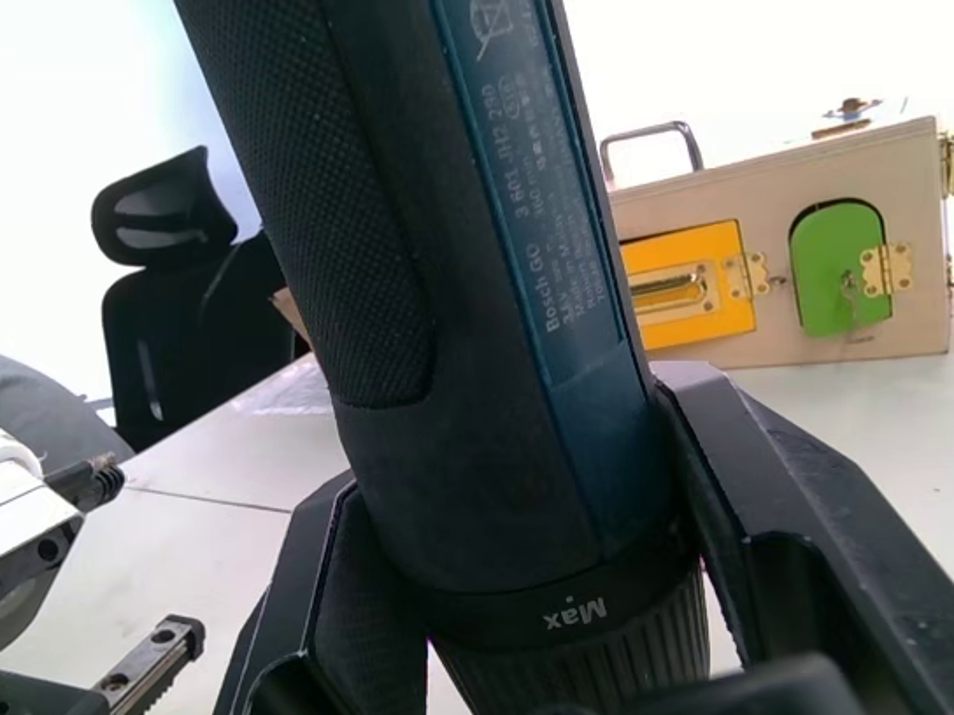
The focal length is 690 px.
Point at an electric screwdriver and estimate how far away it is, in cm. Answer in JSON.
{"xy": [411, 135], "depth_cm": 5.7}
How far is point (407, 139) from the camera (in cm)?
5.7
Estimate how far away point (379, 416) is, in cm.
6.8
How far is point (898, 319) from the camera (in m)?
0.386
